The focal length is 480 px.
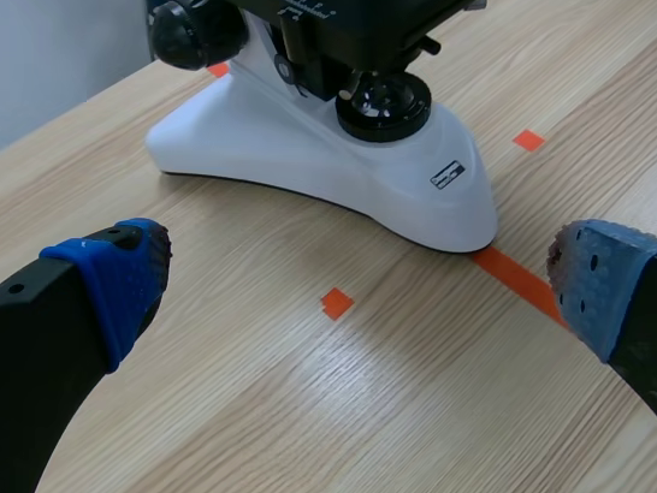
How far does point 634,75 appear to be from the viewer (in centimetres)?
41.9

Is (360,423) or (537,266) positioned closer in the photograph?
(360,423)

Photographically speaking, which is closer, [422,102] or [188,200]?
[422,102]

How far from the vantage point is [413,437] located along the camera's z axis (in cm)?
27.1

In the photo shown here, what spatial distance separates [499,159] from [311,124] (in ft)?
0.52

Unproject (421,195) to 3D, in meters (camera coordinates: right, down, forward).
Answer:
(0.059, -0.033, 0.303)

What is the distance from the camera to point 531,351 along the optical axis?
11.40 inches

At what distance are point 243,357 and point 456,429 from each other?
0.14 m

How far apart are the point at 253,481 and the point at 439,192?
0.21 m

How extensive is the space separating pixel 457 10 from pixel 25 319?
212 mm

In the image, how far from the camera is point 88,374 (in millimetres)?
89

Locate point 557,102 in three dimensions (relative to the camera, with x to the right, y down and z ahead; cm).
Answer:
(19.9, -12.5, 41.2)

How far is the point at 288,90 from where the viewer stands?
0.34 metres

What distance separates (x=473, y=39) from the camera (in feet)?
1.58

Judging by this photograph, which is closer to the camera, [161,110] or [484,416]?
[484,416]

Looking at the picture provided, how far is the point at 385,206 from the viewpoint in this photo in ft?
1.05

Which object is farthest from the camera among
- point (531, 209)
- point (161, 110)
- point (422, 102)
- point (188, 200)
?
point (161, 110)

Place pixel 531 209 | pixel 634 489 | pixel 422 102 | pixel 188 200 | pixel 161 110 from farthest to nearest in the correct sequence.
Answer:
pixel 161 110 → pixel 188 200 → pixel 531 209 → pixel 422 102 → pixel 634 489

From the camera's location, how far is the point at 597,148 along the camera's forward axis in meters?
0.38

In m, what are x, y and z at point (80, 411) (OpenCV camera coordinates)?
(-0.163, 0.109, 0.306)

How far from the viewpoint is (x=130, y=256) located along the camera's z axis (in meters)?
0.10

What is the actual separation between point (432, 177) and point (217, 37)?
172 millimetres

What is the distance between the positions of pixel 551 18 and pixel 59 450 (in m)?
0.57
